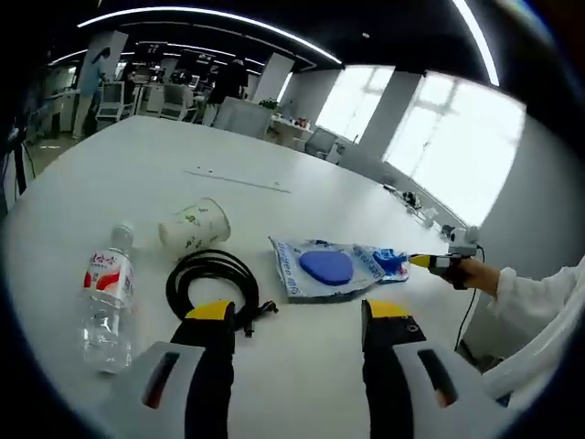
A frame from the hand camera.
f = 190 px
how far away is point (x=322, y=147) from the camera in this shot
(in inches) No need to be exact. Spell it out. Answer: One hundred twenty inches
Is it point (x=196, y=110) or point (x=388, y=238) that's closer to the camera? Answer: Point (x=388, y=238)
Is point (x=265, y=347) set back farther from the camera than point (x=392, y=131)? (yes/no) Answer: No
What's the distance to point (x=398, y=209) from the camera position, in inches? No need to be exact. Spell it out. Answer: Forty inches
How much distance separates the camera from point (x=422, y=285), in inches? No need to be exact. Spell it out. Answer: Sixteen inches
